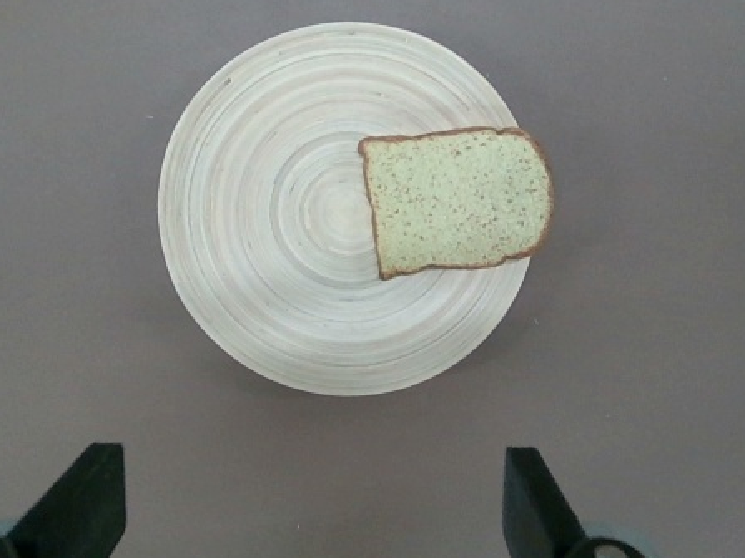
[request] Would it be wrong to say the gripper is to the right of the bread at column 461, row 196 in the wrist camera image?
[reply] Yes.
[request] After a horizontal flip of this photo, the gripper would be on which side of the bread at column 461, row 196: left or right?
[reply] Right.
